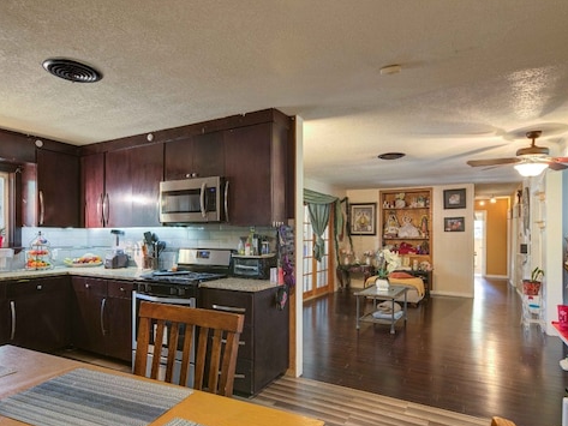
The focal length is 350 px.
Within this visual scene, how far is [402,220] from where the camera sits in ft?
26.4

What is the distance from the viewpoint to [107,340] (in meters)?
3.31

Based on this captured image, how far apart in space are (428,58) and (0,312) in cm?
393

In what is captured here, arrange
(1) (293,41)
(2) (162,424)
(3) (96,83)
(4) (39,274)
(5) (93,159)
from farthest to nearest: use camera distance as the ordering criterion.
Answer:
(5) (93,159)
(4) (39,274)
(3) (96,83)
(1) (293,41)
(2) (162,424)

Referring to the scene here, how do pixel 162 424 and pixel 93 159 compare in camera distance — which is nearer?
pixel 162 424

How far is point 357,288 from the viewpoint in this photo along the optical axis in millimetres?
8161

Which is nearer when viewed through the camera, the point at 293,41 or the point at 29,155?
the point at 293,41

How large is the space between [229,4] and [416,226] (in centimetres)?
716

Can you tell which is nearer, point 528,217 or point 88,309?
point 88,309

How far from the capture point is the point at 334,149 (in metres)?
4.42

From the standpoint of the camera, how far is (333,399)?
8.83 feet

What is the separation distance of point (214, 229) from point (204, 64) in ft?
6.18

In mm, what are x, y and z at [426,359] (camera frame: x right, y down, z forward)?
(1454, 1504, 3592)

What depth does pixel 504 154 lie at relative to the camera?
4.69 metres

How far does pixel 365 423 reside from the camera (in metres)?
2.36

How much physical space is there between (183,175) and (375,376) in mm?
2606

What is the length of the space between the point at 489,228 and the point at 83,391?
1167 cm

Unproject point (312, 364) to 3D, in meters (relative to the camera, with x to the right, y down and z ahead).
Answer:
(0.28, 1.50, 3.40)

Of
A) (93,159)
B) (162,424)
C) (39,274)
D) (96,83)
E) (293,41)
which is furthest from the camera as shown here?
(93,159)

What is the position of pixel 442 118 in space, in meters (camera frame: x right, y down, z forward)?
(1.41, -0.84, 3.24)

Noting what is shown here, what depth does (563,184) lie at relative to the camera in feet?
15.0

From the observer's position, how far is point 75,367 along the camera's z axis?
1.27 metres

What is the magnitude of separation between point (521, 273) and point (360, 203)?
3.45 meters
